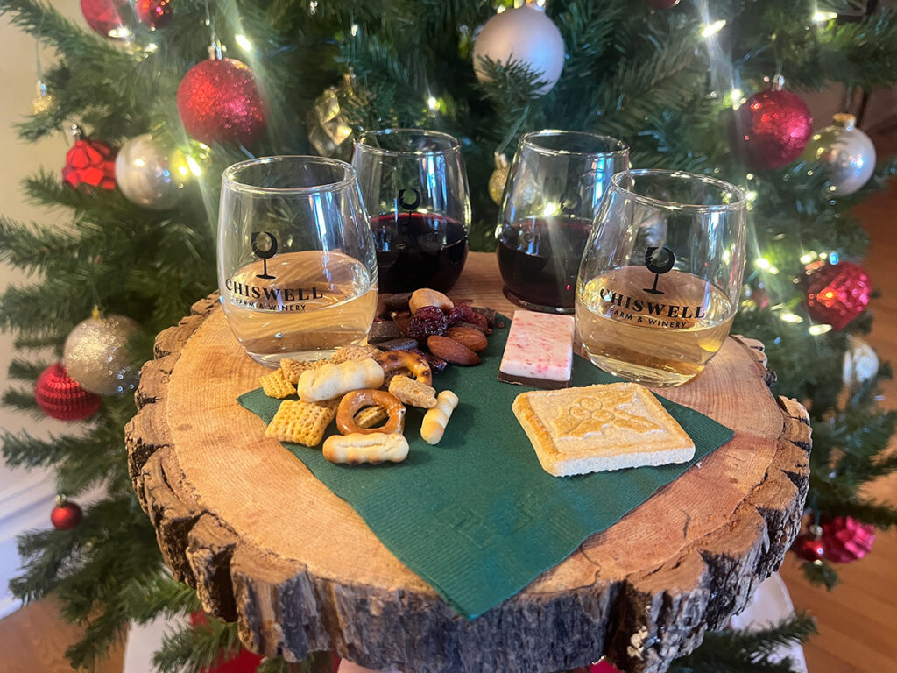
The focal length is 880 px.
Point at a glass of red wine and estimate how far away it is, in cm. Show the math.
Position in the image: (553, 213)
Endpoints: (524, 306), (577, 132)
Size in the image = √((577 - 524)² + (306 - 132)²) = 182 px
Physical size ≈ 9.0 cm
Distance = focal length · physical size / size in the image = 880 · 9.0 / 182 = 43.5 cm
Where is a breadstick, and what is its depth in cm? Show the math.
Position in the image: (365, 448)
Endpoints: (323, 449), (407, 447)
Size in the image = √((407 - 323)² + (449 - 447)²) = 84 px
Physical size ≈ 3.2 cm
Distance = focal length · physical size / size in the image = 880 · 3.2 / 84 = 33.5 cm
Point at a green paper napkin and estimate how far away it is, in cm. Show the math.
Position in the image: (486, 487)
Endpoints: (260, 430), (731, 437)
Size in the image = √((731 - 260)² + (437 - 430)²) = 471 px
Physical size ≈ 17.0 cm
Distance = focal length · physical size / size in the image = 880 · 17.0 / 471 = 31.8 cm
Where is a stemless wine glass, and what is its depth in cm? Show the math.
Position in the image: (662, 274)
Endpoints: (633, 380), (687, 174)
Size in the image = √((687 - 633)² + (380 - 174)²) = 213 px
Physical size ≈ 9.1 cm
Distance = focal length · physical size / size in the image = 880 · 9.1 / 213 = 37.6 cm
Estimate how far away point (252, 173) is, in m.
0.387
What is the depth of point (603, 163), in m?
0.420
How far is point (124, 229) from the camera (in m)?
0.549
